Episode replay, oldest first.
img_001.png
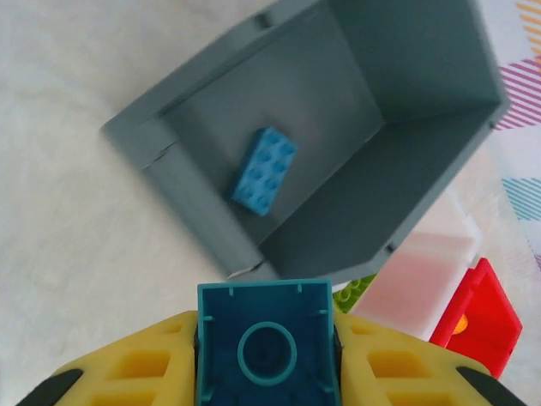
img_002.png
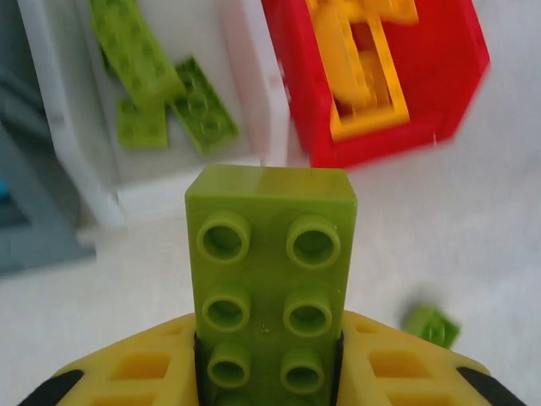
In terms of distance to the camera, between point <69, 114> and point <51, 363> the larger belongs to point <51, 363>.
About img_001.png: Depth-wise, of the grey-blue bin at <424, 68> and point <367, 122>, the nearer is the grey-blue bin at <424, 68>.
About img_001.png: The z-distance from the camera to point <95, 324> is 23 centimeters.
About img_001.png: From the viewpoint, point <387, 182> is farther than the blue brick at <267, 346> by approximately 18 centimeters.
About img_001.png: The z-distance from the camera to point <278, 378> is 7 centimeters.
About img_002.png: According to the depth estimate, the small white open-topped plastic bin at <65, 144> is 16 centimeters from the camera.
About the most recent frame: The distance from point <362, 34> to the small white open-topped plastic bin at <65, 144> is 21 centimeters.
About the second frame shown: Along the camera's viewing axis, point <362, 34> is 25 centimeters out.
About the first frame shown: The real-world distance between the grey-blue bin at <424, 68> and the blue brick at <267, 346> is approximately 29 centimeters.
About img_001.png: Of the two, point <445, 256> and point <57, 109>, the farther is point <445, 256>.
